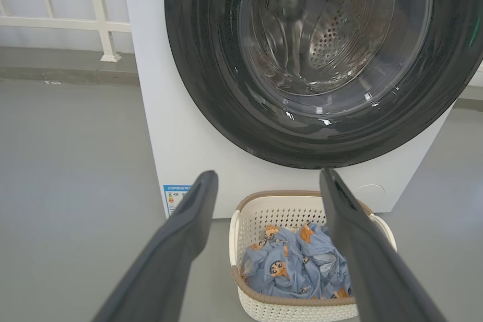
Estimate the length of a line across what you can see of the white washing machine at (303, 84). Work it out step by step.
Real span ≈ 52.7 cm
Edges: (141, 84), (466, 84)
Span in pixels = 466 − 141 = 325 px
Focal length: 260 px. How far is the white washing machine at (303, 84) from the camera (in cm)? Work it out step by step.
Depth = focal length × real span / span in pixels = 260 × 52.7 / 325 = 42.2 cm
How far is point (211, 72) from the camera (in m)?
0.38
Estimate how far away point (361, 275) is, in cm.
7.2
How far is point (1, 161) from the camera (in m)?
0.68
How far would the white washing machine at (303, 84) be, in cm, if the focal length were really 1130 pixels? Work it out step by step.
Depth = focal length × real span / span in pixels = 1130 × 52.7 / 325 = 183.2 cm
